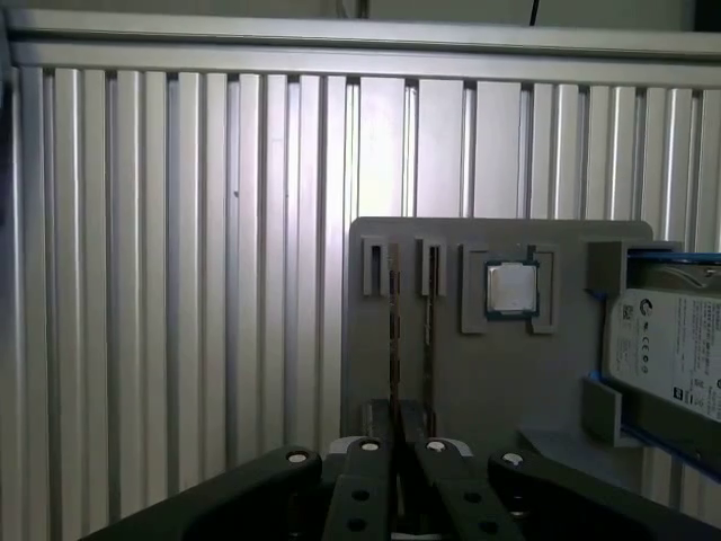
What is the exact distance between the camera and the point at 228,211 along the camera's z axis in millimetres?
295

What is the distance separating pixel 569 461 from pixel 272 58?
0.317 metres

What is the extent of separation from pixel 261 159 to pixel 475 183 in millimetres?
144

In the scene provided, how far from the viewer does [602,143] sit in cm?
30.1

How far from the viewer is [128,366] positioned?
0.297 meters

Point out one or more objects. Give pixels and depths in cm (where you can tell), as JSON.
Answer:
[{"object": "square processor chip", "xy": [509, 287], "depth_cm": 28.3}, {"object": "grey holder", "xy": [462, 384], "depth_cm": 29.7}, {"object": "ram", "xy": [394, 339]}]

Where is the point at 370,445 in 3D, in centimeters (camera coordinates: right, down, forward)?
(0.2, 4.4, 11.5)

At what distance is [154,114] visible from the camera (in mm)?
291

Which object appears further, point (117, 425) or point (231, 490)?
point (117, 425)

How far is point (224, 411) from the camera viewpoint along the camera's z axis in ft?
0.987

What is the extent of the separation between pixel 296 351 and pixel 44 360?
0.169m

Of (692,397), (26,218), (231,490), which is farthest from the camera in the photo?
(26,218)

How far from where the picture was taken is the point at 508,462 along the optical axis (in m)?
0.102

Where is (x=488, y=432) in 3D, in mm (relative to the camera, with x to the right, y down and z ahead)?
(85, 105, 299)

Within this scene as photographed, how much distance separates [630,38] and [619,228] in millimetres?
127

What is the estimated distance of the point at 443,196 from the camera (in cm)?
29.9

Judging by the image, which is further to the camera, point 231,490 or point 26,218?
point 26,218

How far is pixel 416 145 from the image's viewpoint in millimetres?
298
